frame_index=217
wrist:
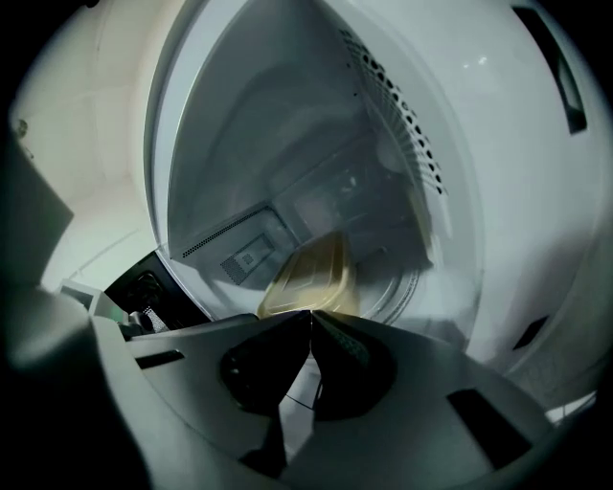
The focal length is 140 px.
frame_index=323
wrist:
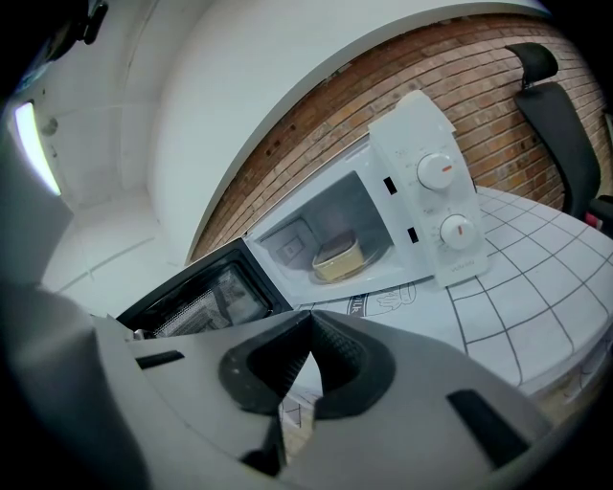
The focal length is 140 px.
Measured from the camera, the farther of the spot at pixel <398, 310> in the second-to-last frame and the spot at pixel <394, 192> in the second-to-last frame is the spot at pixel <394, 192> in the second-to-last frame.
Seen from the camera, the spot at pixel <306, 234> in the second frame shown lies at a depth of 55.3 cm.
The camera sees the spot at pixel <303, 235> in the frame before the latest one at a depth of 38.7 cm.
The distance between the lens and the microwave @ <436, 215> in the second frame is 13.5 cm.
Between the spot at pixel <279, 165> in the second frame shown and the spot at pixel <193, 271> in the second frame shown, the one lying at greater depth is the spot at pixel <279, 165> in the second frame shown.
